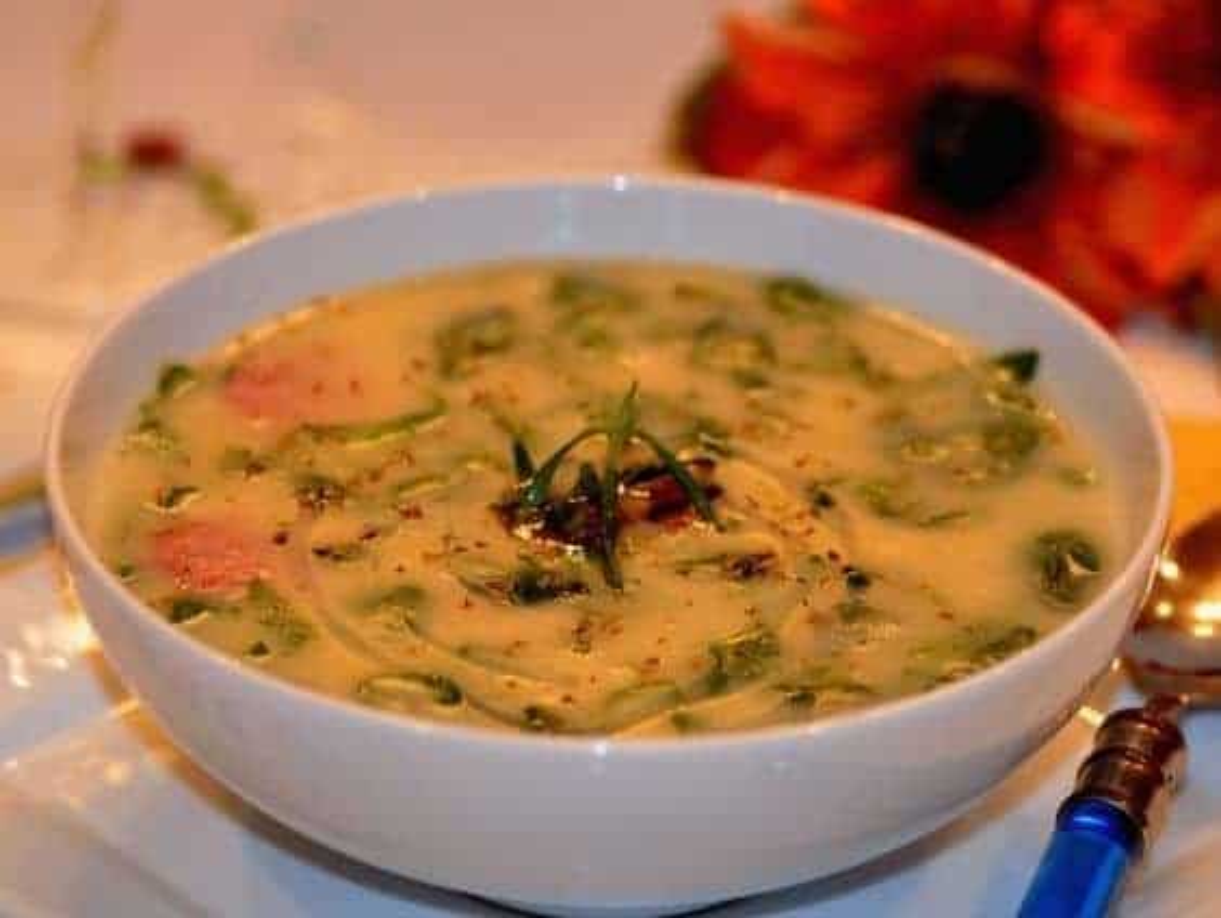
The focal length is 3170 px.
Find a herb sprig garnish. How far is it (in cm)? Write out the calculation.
Position in the image: (605, 481)
Edge pixels: (518, 490), (689, 473)
Apparent size = sqrt((689 - 518)^2 + (490 - 473)^2) = 172 px
True size ≈ 2.5 cm
Distance from the camera = focal length * true size / apparent size = 3170 * 2.5 / 172 = 46.1 cm
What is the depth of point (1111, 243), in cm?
65.5
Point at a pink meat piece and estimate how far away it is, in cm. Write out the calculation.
Position in the image: (208, 557)
Edge pixels: (152, 548), (265, 564)
Apparent size = sqrt((265 - 152)^2 + (564 - 548)^2) = 114 px
True size ≈ 1.6 cm
Distance from the camera = focal length * true size / apparent size = 3170 * 1.6 / 114 = 44.5 cm
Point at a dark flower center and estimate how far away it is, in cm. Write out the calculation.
Position in the image: (977, 146)
Edge pixels: (914, 161), (1044, 128)
Apparent size = sqrt((1044 - 914)^2 + (161 - 128)^2) = 134 px
True size ≈ 2.8 cm
Distance from the camera = focal length * true size / apparent size = 3170 * 2.8 / 134 = 66.2 cm
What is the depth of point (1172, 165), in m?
0.65
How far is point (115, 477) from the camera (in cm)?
46.9
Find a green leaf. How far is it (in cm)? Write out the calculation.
Position in the image: (377, 427)
Edge pixels: (304, 434), (444, 412)
Apparent size = sqrt((444 - 304)^2 + (434 - 412)^2) = 142 px
True size ≈ 2.2 cm
Distance from the camera = focal length * true size / apparent size = 3170 * 2.2 / 142 = 49.1 cm
